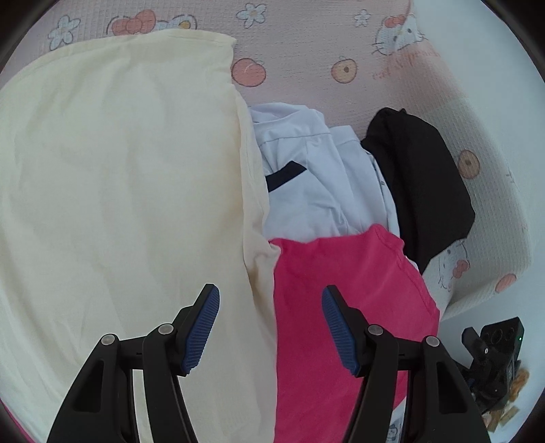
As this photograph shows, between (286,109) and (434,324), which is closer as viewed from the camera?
(434,324)

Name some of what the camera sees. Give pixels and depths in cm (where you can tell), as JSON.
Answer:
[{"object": "magenta garment", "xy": [306, 295], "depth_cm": 15.0}, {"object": "pink cartoon-print bedspread", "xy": [307, 51]}, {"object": "large cream garment", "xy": [119, 170], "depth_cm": 15.1}, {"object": "black garment", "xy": [426, 184], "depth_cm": 19.1}]

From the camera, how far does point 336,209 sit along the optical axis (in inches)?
7.69

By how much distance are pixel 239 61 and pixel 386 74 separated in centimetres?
30.2

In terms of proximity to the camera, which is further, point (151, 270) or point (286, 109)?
point (286, 109)

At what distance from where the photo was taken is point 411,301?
0.157 meters

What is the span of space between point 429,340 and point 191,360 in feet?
0.315

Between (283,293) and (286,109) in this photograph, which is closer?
(283,293)

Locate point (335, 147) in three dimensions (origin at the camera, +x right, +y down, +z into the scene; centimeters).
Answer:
(7.1, -9.2, 20.9)

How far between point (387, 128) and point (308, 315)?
0.224 m

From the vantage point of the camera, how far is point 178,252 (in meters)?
0.151

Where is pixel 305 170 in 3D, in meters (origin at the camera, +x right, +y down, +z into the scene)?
(0.034, -0.060, 0.197)

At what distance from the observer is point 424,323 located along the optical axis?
0.154m

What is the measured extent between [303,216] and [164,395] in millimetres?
163

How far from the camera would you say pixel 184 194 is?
6.48 inches

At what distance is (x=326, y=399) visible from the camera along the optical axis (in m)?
0.124

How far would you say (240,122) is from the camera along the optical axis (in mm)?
193

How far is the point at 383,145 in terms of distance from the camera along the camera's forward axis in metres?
0.212
